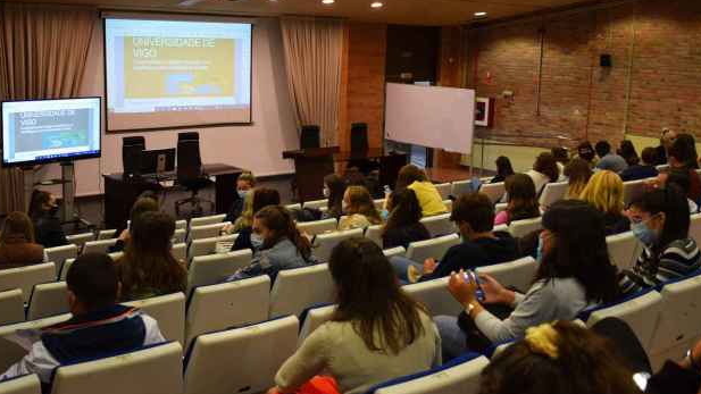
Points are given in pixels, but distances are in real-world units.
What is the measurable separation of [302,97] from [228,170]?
10.1ft

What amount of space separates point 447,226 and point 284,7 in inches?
261

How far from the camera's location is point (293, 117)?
13307mm

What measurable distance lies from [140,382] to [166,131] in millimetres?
9724

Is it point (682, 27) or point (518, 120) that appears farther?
point (518, 120)

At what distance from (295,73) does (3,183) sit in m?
5.04

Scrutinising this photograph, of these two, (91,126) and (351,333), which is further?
(91,126)

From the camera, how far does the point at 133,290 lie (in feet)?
12.5

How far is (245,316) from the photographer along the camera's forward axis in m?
3.94

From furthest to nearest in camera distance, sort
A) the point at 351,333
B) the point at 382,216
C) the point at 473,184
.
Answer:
1. the point at 473,184
2. the point at 382,216
3. the point at 351,333

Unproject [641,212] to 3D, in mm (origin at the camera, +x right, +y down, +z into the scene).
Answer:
(1475, 81, 3757)

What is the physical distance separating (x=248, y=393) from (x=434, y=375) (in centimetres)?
122

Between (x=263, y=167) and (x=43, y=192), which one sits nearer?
(x=43, y=192)

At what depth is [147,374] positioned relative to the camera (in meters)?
2.68

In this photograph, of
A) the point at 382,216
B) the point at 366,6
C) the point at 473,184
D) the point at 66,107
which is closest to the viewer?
the point at 382,216

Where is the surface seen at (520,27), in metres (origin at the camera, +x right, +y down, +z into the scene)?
(3.13, -3.11, 13.63)

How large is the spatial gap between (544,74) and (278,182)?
5162 millimetres

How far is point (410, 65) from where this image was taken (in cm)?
1445

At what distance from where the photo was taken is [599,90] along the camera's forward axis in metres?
12.5

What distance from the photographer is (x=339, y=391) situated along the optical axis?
103 inches

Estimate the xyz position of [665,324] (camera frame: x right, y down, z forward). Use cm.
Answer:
(140, 57, 329)

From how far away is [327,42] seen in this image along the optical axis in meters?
13.0

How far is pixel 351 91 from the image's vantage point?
45.3 ft
